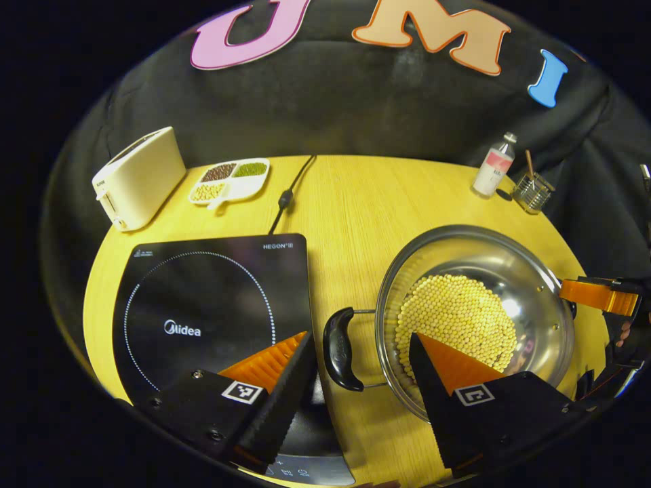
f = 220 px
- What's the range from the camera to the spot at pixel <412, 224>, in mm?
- roughly 337 millimeters
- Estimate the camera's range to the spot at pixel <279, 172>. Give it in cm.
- roughly 43 centimeters
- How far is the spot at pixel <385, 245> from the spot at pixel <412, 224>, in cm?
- roughly 7 centimeters
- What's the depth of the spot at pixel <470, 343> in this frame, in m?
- roughly 0.18 meters
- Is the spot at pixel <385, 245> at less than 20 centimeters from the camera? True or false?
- false
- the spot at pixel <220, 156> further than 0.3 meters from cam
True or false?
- true
